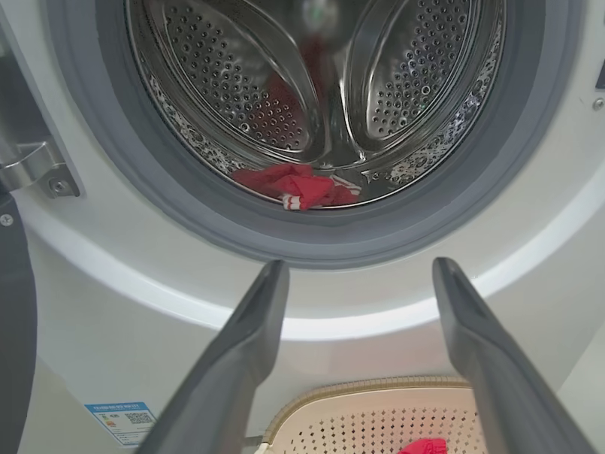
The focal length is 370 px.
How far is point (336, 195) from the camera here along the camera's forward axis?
0.340 meters

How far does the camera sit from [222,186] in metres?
0.328

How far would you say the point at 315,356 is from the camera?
362 millimetres

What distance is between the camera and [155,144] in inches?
10.57

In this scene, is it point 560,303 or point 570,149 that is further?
point 560,303

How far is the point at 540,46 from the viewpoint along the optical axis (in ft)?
0.657

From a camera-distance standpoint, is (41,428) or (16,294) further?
(41,428)

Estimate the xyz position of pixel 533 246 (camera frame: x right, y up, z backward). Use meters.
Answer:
(0.195, -0.018, -0.289)

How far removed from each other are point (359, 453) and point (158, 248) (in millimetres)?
325

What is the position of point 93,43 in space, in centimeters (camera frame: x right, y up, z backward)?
(-11.7, 10.3, -21.4)

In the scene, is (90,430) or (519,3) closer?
(519,3)

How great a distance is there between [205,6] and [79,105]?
1.085ft

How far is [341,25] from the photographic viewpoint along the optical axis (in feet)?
1.578

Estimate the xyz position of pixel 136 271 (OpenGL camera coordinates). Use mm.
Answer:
(-132, -36, -316)

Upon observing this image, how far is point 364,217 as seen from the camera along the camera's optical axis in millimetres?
320

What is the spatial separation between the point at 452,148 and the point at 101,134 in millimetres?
258

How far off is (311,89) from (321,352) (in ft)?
1.243

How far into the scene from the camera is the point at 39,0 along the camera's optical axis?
0.201 metres

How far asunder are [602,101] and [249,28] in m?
0.446

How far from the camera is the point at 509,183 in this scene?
26.2cm

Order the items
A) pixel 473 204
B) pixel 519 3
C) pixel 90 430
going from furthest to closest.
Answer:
pixel 90 430 → pixel 473 204 → pixel 519 3

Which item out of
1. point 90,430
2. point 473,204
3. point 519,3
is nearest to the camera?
point 519,3

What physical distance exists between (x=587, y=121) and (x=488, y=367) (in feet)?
0.831
